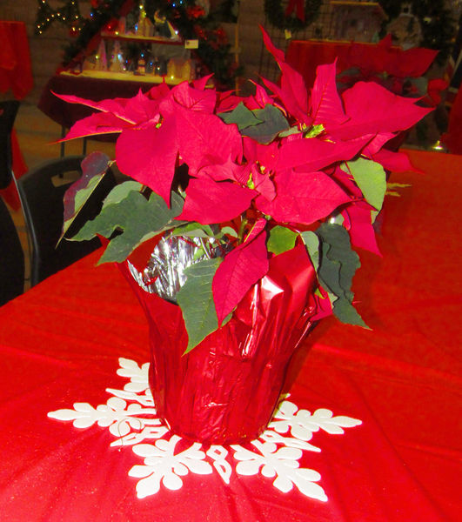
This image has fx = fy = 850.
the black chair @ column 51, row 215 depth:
174.6 cm
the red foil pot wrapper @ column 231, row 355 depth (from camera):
91.3 cm
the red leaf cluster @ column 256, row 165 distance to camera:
84.6 cm
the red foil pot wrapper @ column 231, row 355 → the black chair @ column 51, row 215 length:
93.2 cm
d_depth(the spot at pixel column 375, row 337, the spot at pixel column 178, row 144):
46.6 cm
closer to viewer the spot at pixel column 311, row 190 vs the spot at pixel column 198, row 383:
The spot at pixel column 311, row 190
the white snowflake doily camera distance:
95.7 cm
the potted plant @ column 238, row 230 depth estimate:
90.8 cm
